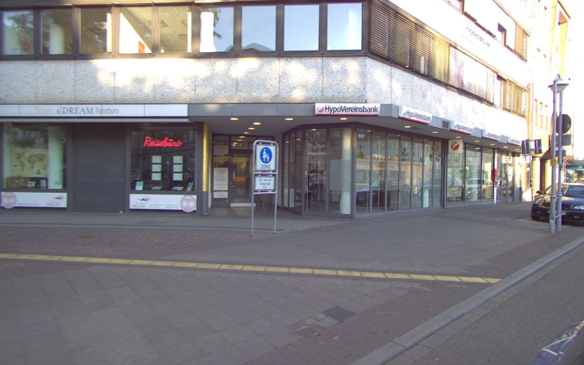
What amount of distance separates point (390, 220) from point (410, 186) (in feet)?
12.4

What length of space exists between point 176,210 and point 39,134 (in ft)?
23.3

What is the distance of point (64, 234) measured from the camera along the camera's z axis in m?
7.49

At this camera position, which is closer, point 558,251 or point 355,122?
point 558,251

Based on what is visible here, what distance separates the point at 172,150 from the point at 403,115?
14.9 metres

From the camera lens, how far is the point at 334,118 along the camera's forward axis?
10.9m

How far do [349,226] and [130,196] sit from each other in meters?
7.27

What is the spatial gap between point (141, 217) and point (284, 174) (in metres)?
6.30

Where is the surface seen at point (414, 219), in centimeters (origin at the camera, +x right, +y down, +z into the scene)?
(387, 113, 1114)

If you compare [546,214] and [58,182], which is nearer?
[58,182]

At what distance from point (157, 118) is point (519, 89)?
811 inches

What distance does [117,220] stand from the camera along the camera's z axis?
32.1 ft

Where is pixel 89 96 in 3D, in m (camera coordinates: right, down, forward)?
(-6.55, -2.66, 10.85)

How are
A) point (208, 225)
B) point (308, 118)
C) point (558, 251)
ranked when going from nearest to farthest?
1. point (558, 251)
2. point (208, 225)
3. point (308, 118)

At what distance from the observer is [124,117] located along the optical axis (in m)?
10.3

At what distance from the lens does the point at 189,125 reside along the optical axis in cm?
1182

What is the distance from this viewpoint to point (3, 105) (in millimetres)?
10299

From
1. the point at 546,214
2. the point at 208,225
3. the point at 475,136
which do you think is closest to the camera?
the point at 208,225

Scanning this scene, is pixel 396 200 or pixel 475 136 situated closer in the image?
pixel 396 200

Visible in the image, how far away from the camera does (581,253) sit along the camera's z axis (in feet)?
24.2

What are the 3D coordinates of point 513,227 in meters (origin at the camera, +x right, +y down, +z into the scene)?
(6.48, 1.27, 10.43)

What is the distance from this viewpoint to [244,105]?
9.99 m

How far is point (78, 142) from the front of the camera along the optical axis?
1143 centimetres
